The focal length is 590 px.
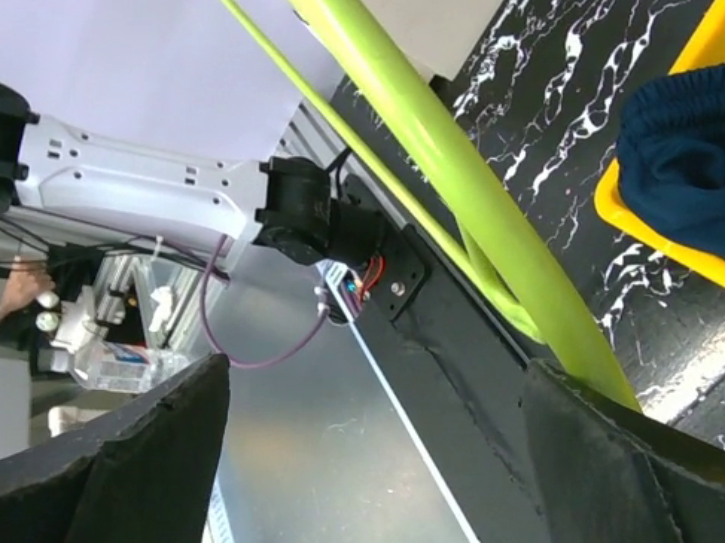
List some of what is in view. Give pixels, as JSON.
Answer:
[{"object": "lime-green hanger", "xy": [378, 82]}]

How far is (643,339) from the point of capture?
0.385m

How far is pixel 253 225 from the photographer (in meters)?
0.519

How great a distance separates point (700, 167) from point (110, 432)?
309 millimetres

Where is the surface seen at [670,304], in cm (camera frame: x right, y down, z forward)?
(20.3, 2.2, 37.6)

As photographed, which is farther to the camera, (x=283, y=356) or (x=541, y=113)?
(x=283, y=356)

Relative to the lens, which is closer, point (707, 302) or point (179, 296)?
point (707, 302)

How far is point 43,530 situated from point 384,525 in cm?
51.3

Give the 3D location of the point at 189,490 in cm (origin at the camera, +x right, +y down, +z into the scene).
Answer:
(-3.5, 4.5, 11.8)

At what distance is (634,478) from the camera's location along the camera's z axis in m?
0.079

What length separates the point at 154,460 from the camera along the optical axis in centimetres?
10.0

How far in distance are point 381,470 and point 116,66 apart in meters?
0.582

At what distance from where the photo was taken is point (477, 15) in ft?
1.855

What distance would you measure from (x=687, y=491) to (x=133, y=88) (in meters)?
0.812

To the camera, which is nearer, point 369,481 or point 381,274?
point 369,481

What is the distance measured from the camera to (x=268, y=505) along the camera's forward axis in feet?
2.273

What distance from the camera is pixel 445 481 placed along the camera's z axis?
48.7cm

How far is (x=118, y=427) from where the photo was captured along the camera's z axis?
95mm
